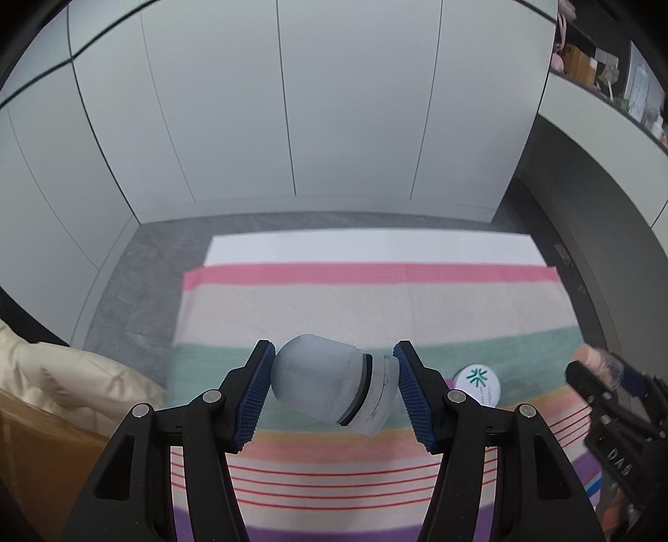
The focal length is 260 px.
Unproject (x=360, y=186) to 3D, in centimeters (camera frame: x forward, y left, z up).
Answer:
(94.8, -10.8, 36.7)

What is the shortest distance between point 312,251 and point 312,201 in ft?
2.454

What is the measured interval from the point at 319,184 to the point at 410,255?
0.722 m

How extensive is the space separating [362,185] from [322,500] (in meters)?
0.972

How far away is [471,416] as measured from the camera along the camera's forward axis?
61 mm

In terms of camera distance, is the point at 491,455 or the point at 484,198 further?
the point at 484,198

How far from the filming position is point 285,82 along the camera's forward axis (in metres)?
0.614

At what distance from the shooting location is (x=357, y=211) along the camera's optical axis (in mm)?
1056

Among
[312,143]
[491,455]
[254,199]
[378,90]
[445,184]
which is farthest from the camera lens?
[254,199]

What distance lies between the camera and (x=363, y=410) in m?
0.096

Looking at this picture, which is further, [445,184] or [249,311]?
[445,184]

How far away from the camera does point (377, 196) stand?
984 millimetres

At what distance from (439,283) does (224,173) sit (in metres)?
0.922

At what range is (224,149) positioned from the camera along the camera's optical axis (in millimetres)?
806

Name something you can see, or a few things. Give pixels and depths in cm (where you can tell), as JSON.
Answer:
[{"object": "striped cloth", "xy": [376, 304], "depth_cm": 28.7}, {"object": "green logo", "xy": [478, 383], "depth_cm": 21.5}, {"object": "frosted white jar", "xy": [329, 385], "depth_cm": 9.9}, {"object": "white table", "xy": [368, 249], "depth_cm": 33.4}, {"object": "cream cushion", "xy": [63, 375]}]

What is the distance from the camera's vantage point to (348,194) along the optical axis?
3.228ft

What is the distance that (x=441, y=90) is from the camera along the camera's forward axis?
598 millimetres

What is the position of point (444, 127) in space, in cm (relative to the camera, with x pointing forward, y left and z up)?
(71.0, -38.4, 52.8)
